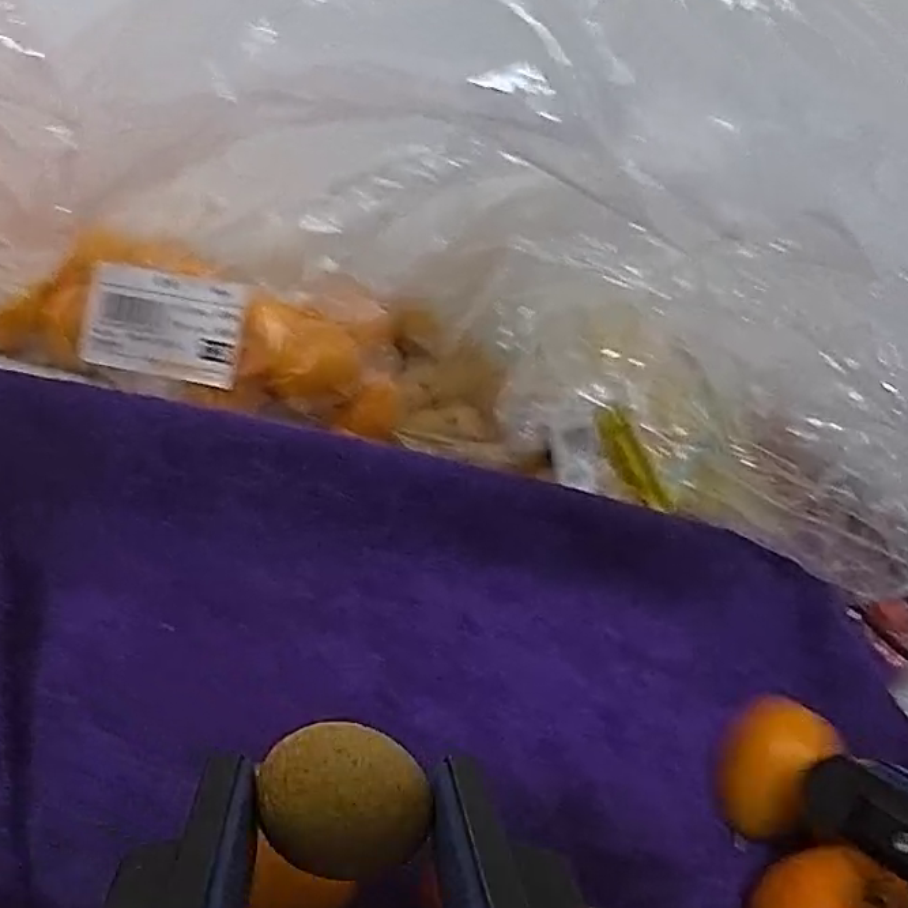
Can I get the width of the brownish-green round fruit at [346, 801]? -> Somewhere near 2.5 centimetres.
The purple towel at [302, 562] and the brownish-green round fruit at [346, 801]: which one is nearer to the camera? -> Should be the brownish-green round fruit.
